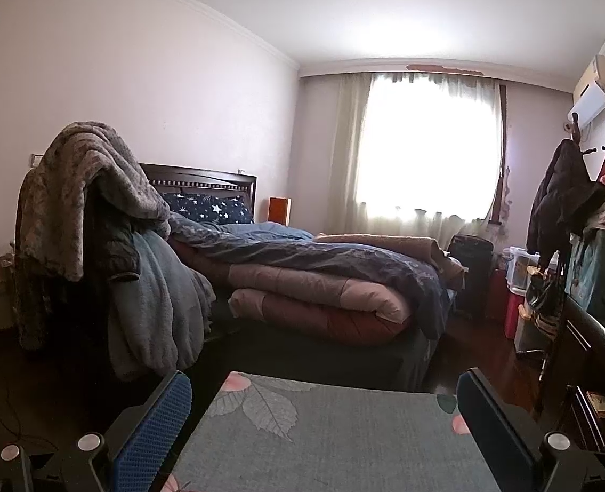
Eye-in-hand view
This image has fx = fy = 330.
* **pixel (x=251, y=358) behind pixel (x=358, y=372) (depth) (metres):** 0.17
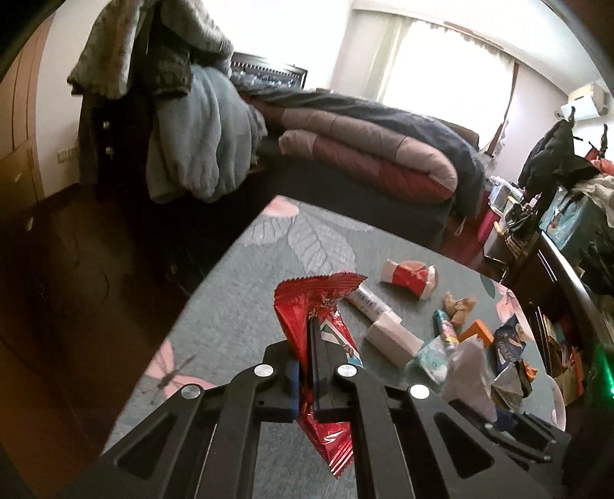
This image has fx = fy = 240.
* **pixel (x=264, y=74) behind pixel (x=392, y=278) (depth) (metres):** 1.35
